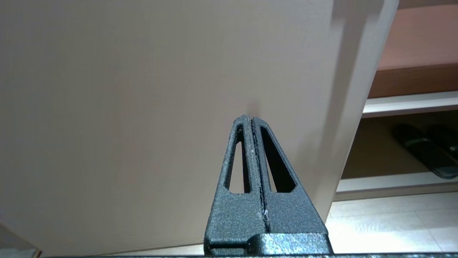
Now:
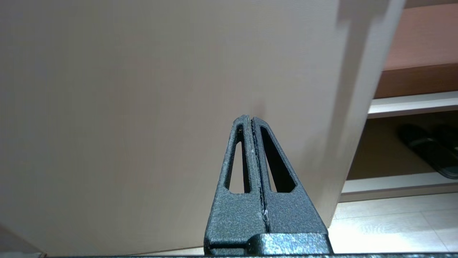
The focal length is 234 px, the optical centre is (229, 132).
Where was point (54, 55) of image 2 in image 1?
[49, 50]
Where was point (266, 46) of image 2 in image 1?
[262, 44]
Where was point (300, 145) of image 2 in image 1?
[295, 144]
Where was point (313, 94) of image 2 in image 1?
[308, 93]
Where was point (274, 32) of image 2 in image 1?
[270, 30]
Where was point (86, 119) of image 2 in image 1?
[81, 116]
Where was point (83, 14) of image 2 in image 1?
[79, 10]
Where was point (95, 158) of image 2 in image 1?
[91, 155]
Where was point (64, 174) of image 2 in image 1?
[60, 170]
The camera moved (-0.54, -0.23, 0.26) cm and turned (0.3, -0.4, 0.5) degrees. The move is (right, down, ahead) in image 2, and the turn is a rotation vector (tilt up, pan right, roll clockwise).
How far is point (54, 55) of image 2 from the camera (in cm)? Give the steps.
Same point in image 1: (49, 50)
Lens distortion: small
Corrected for the turn = (49, 50) rotated by (-0.3, 0.4, -0.5) degrees = (51, 53)
Shift in x = 51 - 54 = -3 px, too small to triangulate
Depth by eye ≈ 37.8 cm
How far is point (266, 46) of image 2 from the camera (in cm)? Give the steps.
Same point in image 1: (262, 44)
Lens distortion: small
Corrected for the turn = (262, 44) rotated by (-0.3, 0.4, -0.5) degrees = (263, 45)
Shift in x = 263 - 266 = -3 px, too small to triangulate
Depth by eye ≈ 38.0 cm
